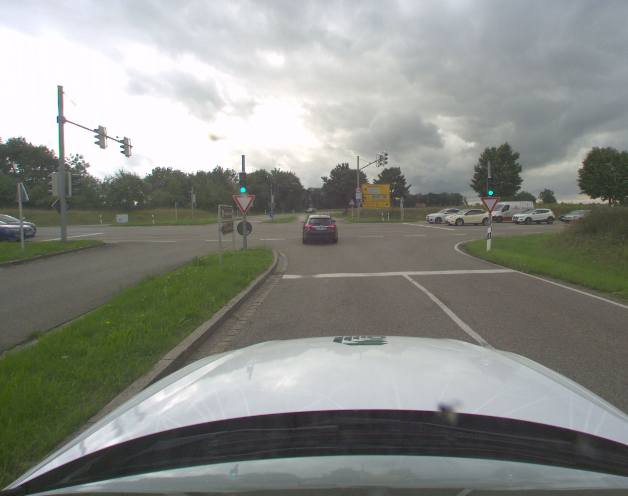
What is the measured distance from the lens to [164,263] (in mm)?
11874

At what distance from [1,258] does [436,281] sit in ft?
47.5

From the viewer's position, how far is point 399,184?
5161 cm

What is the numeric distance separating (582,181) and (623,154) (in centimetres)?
631

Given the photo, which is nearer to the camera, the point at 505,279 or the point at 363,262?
the point at 505,279

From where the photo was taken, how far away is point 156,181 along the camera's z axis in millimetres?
73001

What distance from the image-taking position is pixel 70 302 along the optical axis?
699 centimetres

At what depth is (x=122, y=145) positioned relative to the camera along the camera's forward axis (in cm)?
2321

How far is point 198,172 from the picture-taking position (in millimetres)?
79317

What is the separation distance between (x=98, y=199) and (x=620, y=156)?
3290 inches

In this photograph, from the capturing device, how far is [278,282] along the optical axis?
305 inches

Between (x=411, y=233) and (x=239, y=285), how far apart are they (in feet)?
56.0

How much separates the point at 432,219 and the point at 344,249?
73.9ft

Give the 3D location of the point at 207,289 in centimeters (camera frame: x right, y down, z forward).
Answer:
(-188, 72, 630)

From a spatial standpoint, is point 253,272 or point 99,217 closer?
point 253,272

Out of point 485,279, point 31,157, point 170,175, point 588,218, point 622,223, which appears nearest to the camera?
point 485,279

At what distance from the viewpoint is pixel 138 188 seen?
5054 centimetres

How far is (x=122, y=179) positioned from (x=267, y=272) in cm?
5187

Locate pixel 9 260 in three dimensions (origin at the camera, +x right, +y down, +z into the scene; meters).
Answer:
(-10.25, 0.34, 12.63)

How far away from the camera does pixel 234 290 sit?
255 inches

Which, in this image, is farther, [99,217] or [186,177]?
[186,177]

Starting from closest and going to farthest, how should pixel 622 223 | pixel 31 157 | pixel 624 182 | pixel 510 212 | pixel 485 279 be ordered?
pixel 485 279
pixel 622 223
pixel 510 212
pixel 624 182
pixel 31 157

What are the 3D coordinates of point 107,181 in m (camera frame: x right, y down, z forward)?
(-29.98, -10.00, 51.39)
